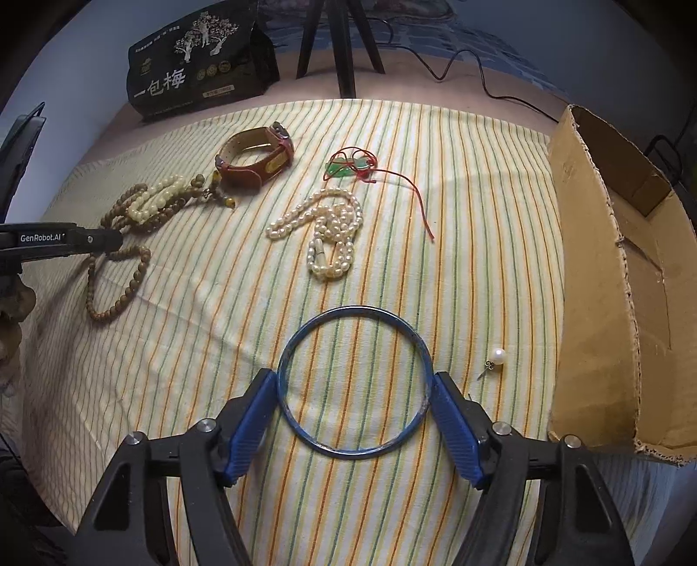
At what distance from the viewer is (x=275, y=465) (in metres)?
0.103

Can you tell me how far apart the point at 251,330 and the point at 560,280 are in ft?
0.599

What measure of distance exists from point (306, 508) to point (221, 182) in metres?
0.212

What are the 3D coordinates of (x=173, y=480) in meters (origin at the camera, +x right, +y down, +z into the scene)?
(-0.095, 0.095, 0.096)

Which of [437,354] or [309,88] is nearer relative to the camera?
[437,354]

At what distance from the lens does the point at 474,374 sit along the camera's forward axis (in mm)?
115

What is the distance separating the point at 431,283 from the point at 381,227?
0.042 m

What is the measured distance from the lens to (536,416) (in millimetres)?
104

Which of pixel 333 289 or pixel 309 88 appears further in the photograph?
pixel 309 88

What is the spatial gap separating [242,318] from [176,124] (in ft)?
1.029

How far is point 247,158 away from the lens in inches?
7.15

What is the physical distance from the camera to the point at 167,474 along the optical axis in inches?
2.22

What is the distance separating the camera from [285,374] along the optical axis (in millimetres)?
119

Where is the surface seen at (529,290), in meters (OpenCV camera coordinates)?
(0.102, -0.007, 0.129)

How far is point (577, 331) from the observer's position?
0.099m

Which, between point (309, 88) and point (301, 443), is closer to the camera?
point (301, 443)

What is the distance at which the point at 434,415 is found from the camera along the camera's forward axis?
4.32 inches

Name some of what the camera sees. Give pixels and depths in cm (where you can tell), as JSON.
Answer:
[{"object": "pearl stud", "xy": [497, 355], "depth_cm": 11.5}, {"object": "open cardboard box", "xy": [610, 279]}, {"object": "red-strapped watch", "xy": [257, 157]}, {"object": "pearl strand", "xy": [327, 235]}]
